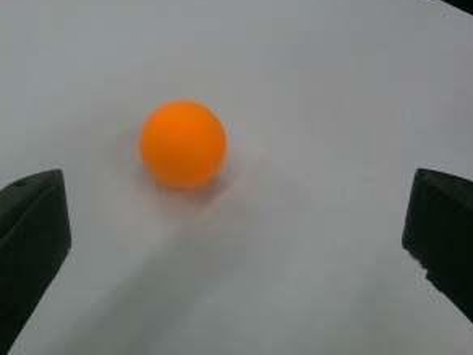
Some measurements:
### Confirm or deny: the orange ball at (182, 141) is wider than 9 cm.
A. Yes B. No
B

